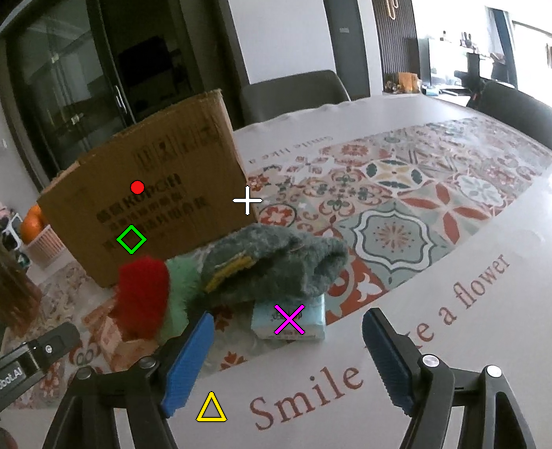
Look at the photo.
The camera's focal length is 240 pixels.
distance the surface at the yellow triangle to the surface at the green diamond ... 19.2 centimeters.
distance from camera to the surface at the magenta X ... 15.6 centimeters.
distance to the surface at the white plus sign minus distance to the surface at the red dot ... 5.2 centimeters.
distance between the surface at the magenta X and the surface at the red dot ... 18.7 centimeters.
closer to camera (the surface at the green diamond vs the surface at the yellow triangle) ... The surface at the yellow triangle.
